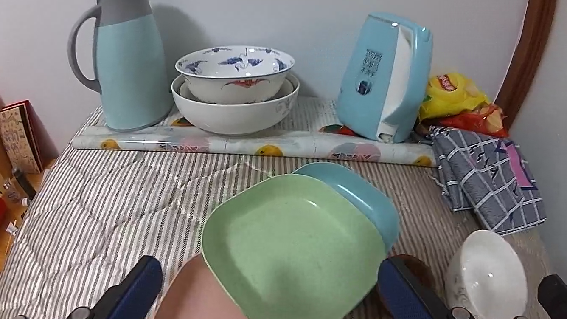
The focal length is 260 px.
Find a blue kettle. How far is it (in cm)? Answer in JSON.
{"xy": [385, 80], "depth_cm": 33.2}
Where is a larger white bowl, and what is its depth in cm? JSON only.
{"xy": [232, 112], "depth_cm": 31.3}
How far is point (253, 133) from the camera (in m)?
0.376
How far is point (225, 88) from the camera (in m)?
0.312
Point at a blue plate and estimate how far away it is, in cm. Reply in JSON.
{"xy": [360, 193], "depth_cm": 30.8}
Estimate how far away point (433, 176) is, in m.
0.372
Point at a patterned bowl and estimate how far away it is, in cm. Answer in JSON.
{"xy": [234, 70], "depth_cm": 43.5}
